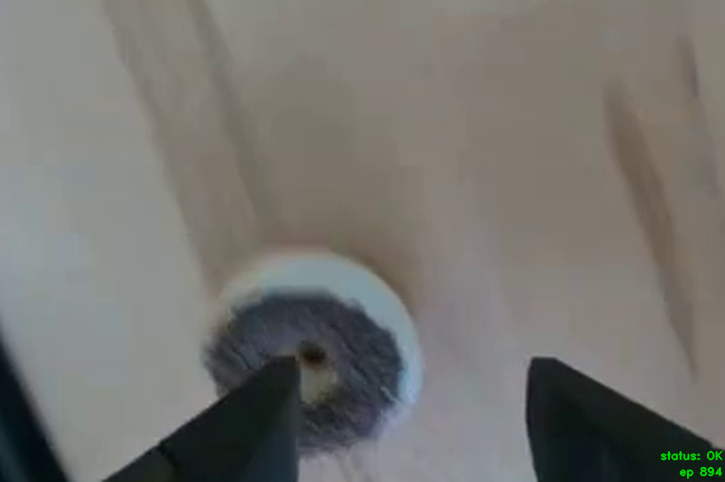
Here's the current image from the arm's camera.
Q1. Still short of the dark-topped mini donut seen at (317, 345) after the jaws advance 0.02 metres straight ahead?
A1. yes

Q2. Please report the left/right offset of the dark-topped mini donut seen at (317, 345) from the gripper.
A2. About 0.021 metres left.

